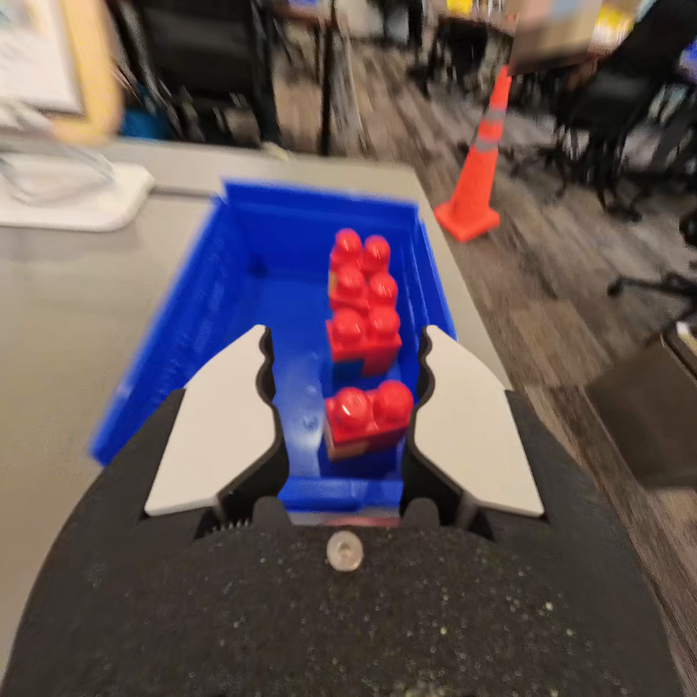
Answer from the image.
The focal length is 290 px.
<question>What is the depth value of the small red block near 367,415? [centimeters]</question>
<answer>20.3 centimeters.</answer>
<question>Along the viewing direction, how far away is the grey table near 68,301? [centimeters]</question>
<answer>31.7 centimeters.</answer>
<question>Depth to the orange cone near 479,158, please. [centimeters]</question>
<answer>149.9 centimeters.</answer>
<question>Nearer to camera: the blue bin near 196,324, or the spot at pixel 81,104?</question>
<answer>The blue bin near 196,324.</answer>
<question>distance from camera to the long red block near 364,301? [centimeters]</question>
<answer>28.1 centimeters.</answer>
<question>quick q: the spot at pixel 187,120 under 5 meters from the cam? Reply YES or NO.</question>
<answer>YES.</answer>
